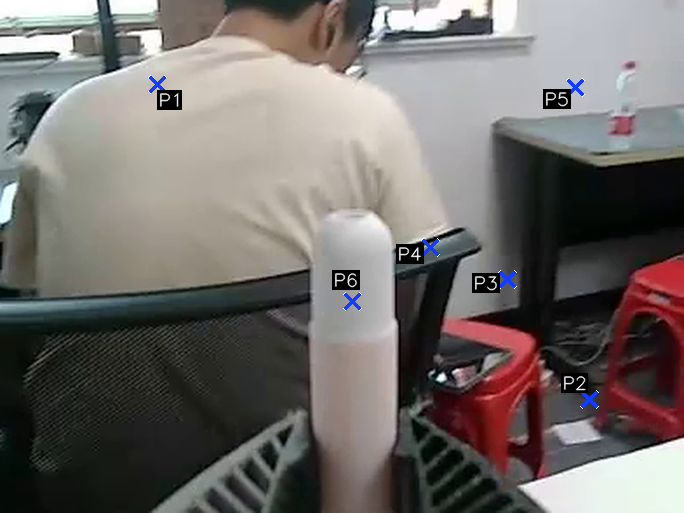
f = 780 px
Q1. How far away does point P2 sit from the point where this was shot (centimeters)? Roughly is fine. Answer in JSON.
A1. {"result_cm": 228}

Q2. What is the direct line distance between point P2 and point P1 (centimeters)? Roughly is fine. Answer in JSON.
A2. {"result_cm": 182}

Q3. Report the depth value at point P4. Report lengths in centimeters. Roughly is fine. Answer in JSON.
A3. {"result_cm": 71}

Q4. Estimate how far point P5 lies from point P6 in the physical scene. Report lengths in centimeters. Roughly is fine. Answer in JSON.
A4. {"result_cm": 261}

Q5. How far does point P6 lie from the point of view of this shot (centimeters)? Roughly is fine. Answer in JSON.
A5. {"result_cm": 12}

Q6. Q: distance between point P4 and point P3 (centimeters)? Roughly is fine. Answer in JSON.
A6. {"result_cm": 204}

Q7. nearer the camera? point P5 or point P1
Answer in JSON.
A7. {"result": "point P1"}

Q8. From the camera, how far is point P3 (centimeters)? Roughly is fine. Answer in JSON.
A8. {"result_cm": 268}

